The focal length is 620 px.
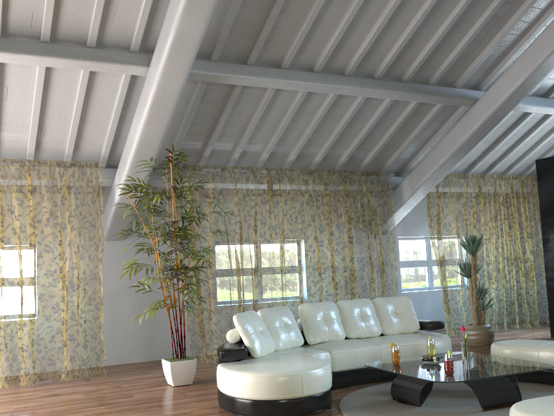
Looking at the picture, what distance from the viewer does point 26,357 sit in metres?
12.7

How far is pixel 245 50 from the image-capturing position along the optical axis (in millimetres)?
6720

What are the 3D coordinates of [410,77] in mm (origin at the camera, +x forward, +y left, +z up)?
(7736, -1666, 1623)

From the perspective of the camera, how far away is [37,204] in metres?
13.6

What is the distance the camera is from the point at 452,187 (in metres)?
15.1

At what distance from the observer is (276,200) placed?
1396 cm

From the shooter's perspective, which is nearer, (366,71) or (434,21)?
(434,21)

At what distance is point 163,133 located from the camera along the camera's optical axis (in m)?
6.67

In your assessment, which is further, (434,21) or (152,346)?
(152,346)

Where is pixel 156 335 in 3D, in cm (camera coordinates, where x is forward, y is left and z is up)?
(849, 166, -175)

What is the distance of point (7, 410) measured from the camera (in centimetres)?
567

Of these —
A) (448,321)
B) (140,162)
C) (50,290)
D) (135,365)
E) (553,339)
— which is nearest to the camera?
(140,162)

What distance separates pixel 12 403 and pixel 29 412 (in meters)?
0.59

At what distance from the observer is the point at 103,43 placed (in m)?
6.16

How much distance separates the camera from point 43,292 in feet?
43.1

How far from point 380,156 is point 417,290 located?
2.73 m

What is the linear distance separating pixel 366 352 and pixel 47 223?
9428 mm

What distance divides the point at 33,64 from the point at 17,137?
58.2 inches

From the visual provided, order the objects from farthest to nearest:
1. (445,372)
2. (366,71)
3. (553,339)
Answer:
(553,339) > (366,71) > (445,372)

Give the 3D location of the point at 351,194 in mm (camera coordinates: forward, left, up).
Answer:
(14510, -1738, 319)

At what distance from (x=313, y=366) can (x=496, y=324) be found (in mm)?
12244

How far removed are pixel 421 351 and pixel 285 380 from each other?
2.07 m

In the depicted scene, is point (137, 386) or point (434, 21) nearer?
point (137, 386)
